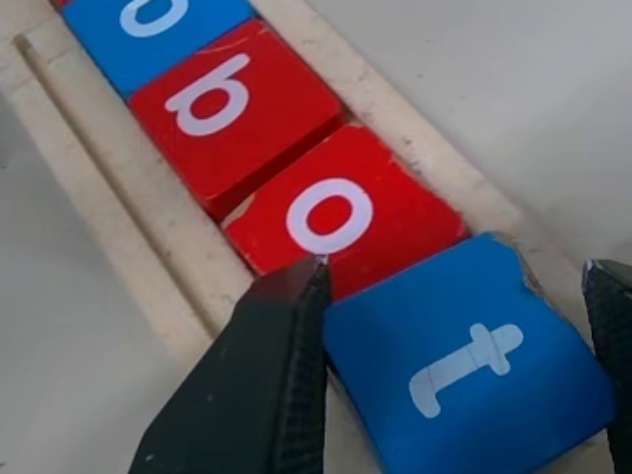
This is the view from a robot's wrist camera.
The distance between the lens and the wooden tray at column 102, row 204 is 5.3 inches.
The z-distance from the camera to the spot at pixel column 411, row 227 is 4.4 inches.
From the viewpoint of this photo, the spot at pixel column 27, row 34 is 6.3 inches away.
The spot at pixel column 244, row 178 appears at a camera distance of 4.8 inches.
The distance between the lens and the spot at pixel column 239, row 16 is 5.5 inches.
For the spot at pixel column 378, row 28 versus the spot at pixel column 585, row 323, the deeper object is the spot at pixel column 378, row 28.
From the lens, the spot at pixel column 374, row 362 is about 3.8 inches away.
